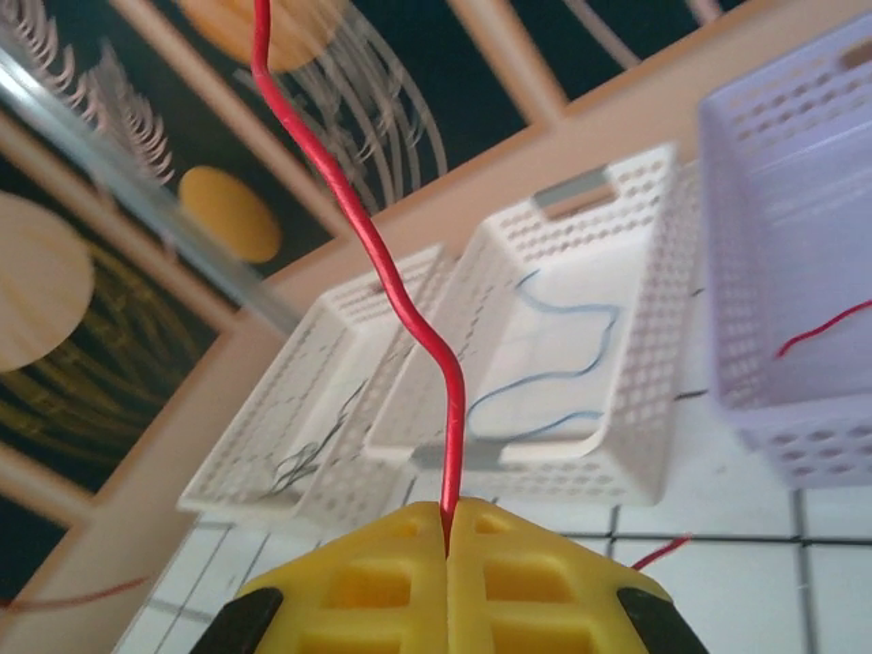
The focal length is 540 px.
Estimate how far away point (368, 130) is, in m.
0.653
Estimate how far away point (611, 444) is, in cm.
28.3
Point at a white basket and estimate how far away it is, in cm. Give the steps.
Position in the image: (624, 252)
Endpoints: (436, 312), (684, 326)
Size in pixels = √((684 − 436)² + (326 − 312)²) = 248 px
True size ≈ 21.2 cm
Depth = focal length × true size ÷ size in pixels = 540 × 21.2 ÷ 248 = 46.2 cm
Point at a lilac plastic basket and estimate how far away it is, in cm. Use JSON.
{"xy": [785, 132], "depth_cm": 43.4}
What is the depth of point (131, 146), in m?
0.804
